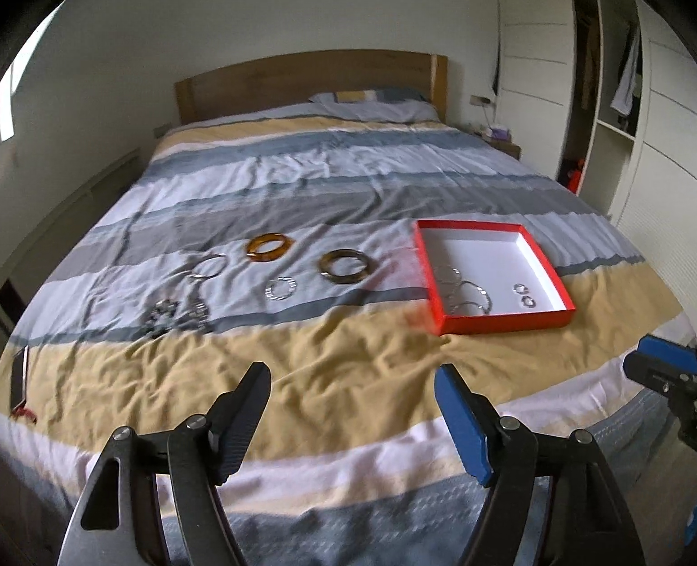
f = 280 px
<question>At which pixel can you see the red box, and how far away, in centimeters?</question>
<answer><503, 323>, 29.5 centimetres</answer>
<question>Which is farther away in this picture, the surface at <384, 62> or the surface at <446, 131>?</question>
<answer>surface at <384, 62></answer>
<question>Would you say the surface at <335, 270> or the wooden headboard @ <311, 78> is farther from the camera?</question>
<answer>wooden headboard @ <311, 78></answer>
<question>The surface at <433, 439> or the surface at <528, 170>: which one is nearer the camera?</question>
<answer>surface at <433, 439></answer>
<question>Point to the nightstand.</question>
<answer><511, 149></answer>
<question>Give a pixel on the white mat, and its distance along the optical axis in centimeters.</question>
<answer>No white mat in this image</answer>
